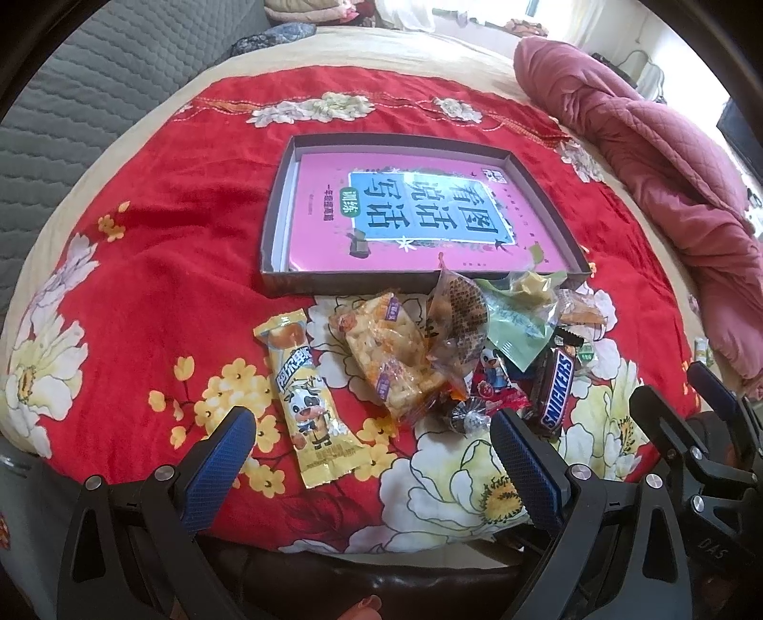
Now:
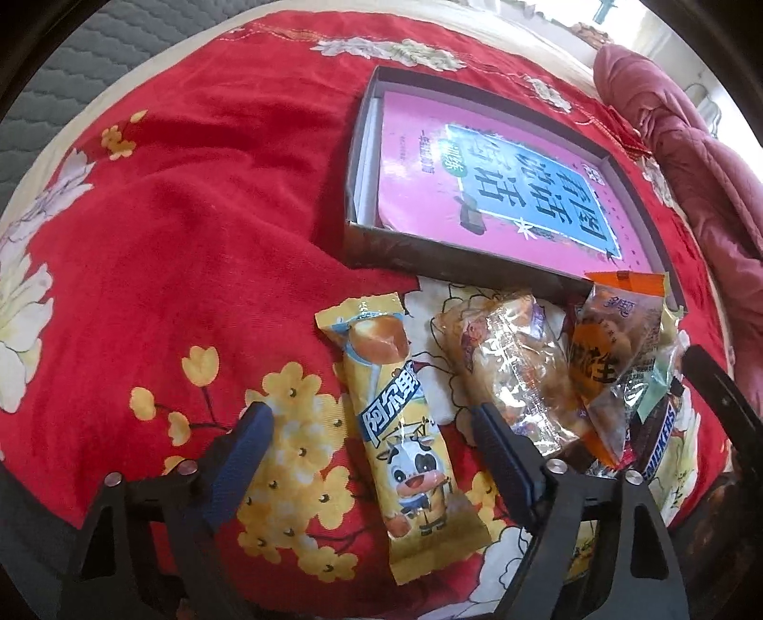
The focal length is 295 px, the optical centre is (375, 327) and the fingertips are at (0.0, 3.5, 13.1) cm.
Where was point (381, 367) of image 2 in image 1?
[284, 350]
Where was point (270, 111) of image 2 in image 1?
[216, 194]
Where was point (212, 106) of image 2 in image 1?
[175, 194]
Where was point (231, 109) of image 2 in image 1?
[189, 196]
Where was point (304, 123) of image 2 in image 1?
[241, 200]
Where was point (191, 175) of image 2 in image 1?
[169, 250]
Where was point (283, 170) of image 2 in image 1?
[229, 238]
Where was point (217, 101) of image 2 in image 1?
[178, 190]
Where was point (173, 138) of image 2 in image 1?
[151, 222]
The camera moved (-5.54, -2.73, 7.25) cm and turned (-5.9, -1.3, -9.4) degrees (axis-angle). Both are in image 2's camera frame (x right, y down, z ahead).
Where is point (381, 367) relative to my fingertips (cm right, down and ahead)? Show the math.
In image 1: (284, 350)
Lens distortion: small
Without the rotation = (284, 350) rotated by (5.9, 1.3, 9.4) degrees = (291, 305)
Disparity in x = 291 - 381 = -90 px
Pixels from centre = 291 - 375 = -84 px
Depth = (focal length · move right - pixels from centre · move ahead) / disparity = (295 · (-5.54) - (-84) · 7.25) / (-90) = (-1634.3 - (-609)) / (-90) = -1025.3 / (-90) = 11.4 cm
Right of the camera = (x - centre x) · depth / focal length = (381 - 375) · 11.4 / 295 = 0.2 cm
Down from the camera = (y - centre y) · depth / focal length = (367 - 327) · 11.4 / 295 = 1.5 cm
From the fingertips = (right, down, depth) - fingertips = (0.2, 1.5, 11.4) - (0.0, 3.5, 13.1) = (0.2, -2.0, -1.7) cm
Would closing now pinch that exact spot? no
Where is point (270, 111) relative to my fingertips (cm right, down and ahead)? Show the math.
In image 1: (216, 194)
Lens distortion: too large to triangulate
Depth by eye ≈ 17.0 cm
Right of the camera ≈ -8.0 cm
Down from the camera ≈ -16.4 cm
From the fingertips = (right, down, depth) - fingertips = (-8.0, -16.4, 17.0) - (0.0, 3.5, 13.1) = (-8.0, -19.9, 3.9) cm
Would closing now pinch that exact spot? no
